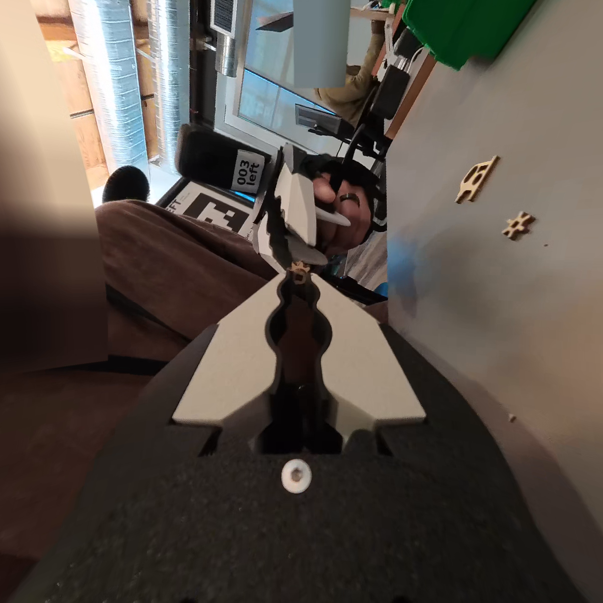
Looking at the small cross-shaped gear at (518, 225) and pixel (162, 179), what sits nearer the lens is the small cross-shaped gear at (518, 225).
The z-distance from the camera to pixel (151, 105) is 333.4 cm.
The distance between the camera and pixel (289, 356) comes out to 31.5 cm.
